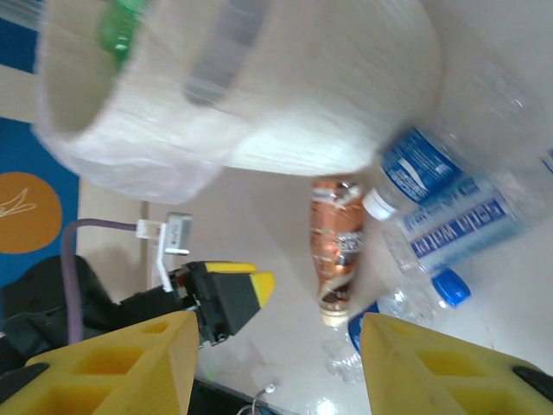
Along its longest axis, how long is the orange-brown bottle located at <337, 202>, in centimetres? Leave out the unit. 15.8
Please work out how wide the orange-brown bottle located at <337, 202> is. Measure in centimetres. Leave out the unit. 5.2
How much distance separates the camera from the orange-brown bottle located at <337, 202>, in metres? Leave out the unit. 0.355
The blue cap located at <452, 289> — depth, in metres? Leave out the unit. 0.290
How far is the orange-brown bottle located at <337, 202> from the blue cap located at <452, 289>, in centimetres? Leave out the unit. 13.2
